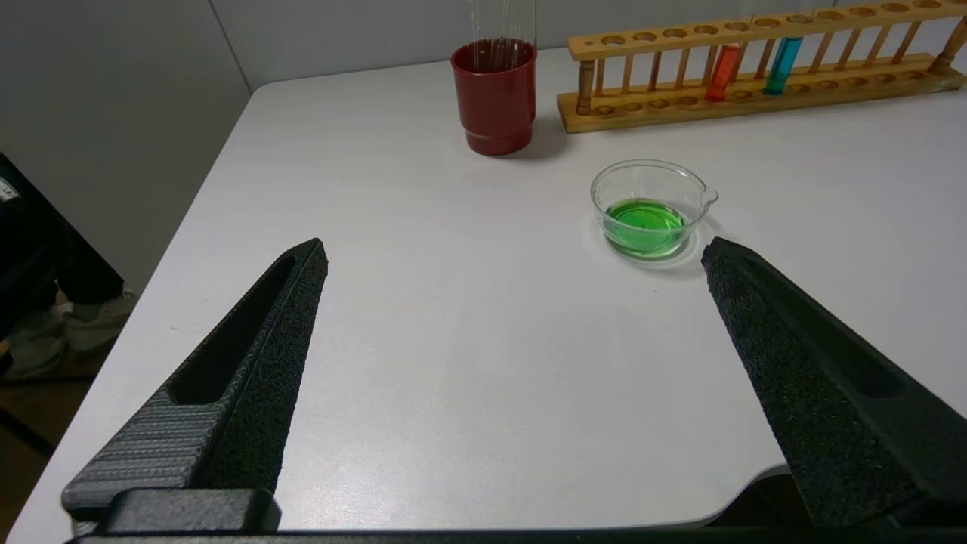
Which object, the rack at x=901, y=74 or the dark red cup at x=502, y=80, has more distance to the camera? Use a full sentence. Seen from the camera, of the rack at x=901, y=74 and the dark red cup at x=502, y=80 the further one is the rack.
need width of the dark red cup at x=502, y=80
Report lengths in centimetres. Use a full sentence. The real-world width of the dark red cup at x=502, y=80 is close to 7.3 centimetres.
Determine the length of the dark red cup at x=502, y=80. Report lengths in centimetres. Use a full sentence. At full length, the dark red cup at x=502, y=80 measures close to 11.2 centimetres.
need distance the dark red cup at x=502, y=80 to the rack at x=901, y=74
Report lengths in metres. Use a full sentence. The distance of the dark red cup at x=502, y=80 from the rack at x=901, y=74 is about 0.422 metres.
